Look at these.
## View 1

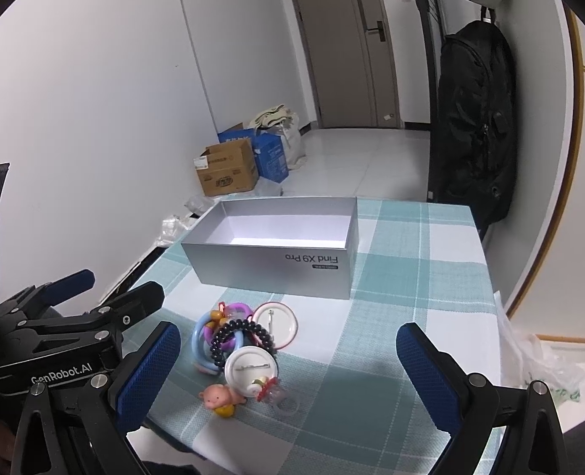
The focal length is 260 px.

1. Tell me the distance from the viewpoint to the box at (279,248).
Approximately 23.2cm.
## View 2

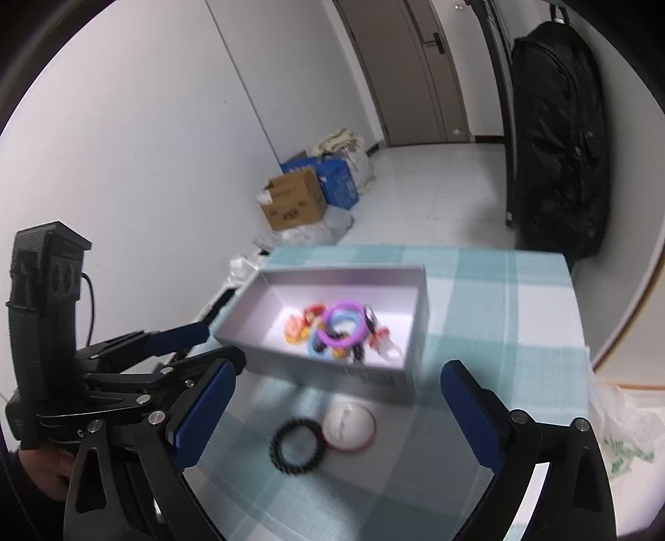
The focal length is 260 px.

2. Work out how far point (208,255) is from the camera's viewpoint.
Approximately 101.8cm.
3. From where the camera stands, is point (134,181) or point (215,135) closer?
Point (134,181).
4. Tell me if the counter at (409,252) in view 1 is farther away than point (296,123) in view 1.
No.
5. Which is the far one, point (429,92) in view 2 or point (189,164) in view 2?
Point (429,92) in view 2.
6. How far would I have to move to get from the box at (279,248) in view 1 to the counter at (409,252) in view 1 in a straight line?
Approximately 15.7cm.
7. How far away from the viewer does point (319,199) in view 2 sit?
Approximately 116.0cm.
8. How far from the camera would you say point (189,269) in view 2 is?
Approximately 94.4cm.
